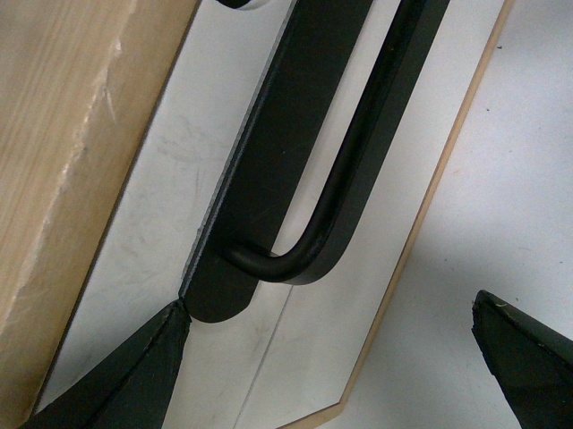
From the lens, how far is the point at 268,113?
0.321 ft

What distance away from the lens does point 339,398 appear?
228mm

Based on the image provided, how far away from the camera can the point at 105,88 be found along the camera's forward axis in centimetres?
6.9

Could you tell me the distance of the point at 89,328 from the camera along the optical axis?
0.082 metres

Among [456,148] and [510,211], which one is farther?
[456,148]

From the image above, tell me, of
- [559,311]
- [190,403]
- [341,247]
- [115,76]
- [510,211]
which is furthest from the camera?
[510,211]

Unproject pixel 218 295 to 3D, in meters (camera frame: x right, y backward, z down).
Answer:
(-0.020, -0.107, 0.023)

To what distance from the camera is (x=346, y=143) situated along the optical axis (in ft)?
0.281

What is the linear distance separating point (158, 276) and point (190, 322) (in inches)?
0.80

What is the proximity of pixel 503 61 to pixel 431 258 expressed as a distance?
0.458 feet

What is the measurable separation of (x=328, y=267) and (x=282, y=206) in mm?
32

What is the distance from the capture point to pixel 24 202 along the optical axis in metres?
0.076

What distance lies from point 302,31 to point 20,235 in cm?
8.4

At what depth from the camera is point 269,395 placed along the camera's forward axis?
15.6 cm

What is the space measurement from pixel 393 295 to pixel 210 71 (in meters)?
0.201

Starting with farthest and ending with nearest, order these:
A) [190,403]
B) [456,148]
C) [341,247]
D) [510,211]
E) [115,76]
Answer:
[456,148] > [510,211] > [190,403] > [341,247] > [115,76]

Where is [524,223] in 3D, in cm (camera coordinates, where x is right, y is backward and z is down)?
(13.9, -20.6, 0.2)

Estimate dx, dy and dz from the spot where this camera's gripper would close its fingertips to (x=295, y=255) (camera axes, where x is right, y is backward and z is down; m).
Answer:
(-0.007, 0.016, -0.013)

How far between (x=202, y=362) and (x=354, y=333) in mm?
121

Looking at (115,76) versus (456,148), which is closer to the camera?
(115,76)

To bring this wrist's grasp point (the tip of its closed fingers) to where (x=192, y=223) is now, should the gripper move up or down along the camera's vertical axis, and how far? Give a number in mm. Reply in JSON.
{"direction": "up", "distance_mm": 20}

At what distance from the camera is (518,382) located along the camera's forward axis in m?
0.083

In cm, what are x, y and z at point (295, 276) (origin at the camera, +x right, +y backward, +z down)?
(0.2, -8.6, 1.4)

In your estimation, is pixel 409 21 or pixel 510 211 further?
pixel 510 211

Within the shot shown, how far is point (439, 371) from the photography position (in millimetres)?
214

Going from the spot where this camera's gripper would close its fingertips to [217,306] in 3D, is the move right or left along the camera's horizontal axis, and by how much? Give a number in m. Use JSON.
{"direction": "left", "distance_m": 0.030}

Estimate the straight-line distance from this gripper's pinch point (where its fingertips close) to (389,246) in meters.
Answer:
0.124
